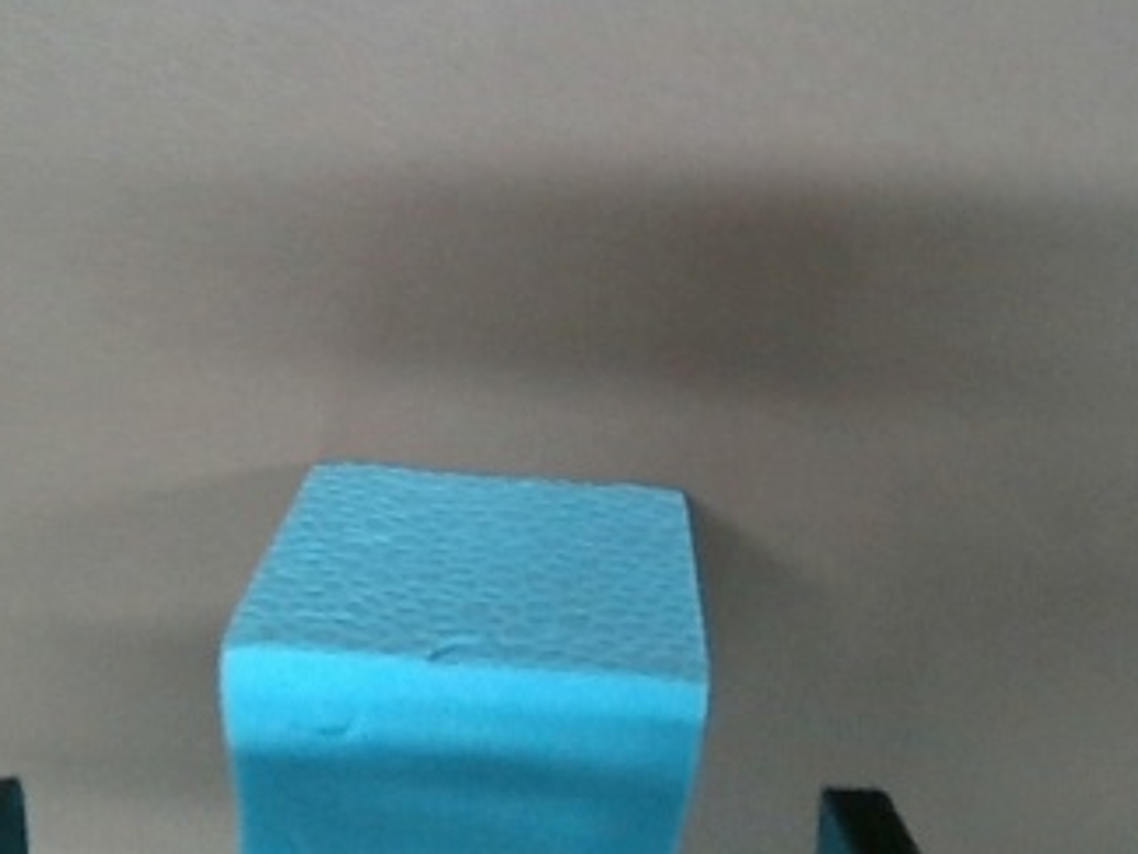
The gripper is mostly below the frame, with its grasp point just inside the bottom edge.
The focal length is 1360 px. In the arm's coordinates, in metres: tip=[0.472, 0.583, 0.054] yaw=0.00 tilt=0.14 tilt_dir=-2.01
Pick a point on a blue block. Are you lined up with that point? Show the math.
Blue block: at (463, 656)
Spot straight below the gripper: (442, 778)
Error right in the picture ≈ 0.003 m
Error up in the picture ≈ 0.015 m
Picture right, in the arm's axes = (cos(yaw), sin(yaw)) = (cos(0.00), sin(0.00)) = (1.000, 0.000)
Picture up, in the arm's axes = (-sin(yaw), cos(yaw)) = (0.000, 1.000)
Move = error right × picture right + error up × picture up = 0.003 × (1.000, 0.000) + 0.015 × (0.000, 1.000) = (0.003, 0.015) m
New position = tip + move = (0.472, 0.583) + (0.003, 0.015) = (0.475, 0.598) m
Length of the move = √(0.003² + 0.015²) = 0.015 m
Lined up (within 0.02 m)? 0.015 < 0.02, so yes
